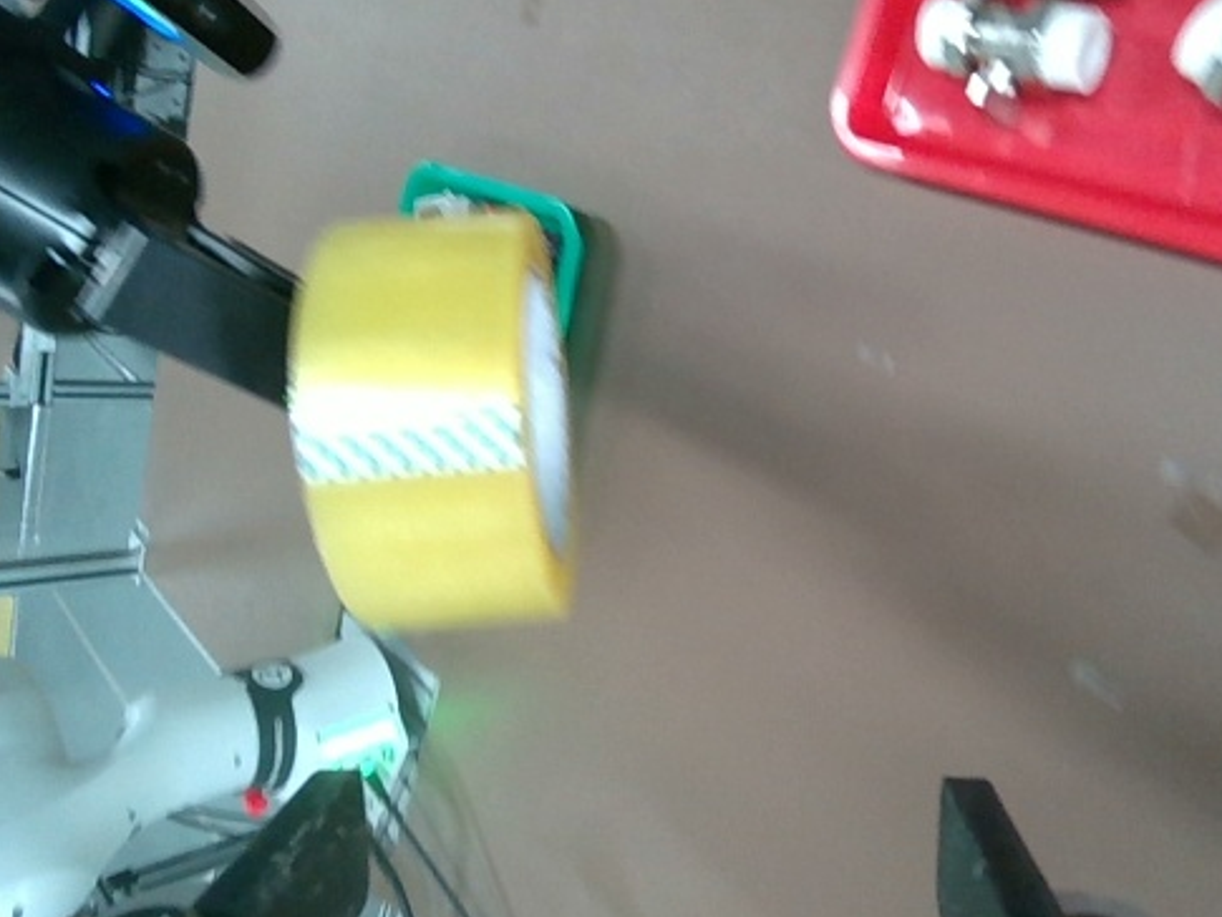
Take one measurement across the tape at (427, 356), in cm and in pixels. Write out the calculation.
True size ~ 12.0 cm
Opposite edges: (418, 221), (438, 626)
Size in pixels = sqrt((438 - 418)**2 + (626 - 221)**2) = 405 px
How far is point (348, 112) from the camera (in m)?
1.081
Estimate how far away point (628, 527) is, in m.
0.815
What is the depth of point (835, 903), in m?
0.691
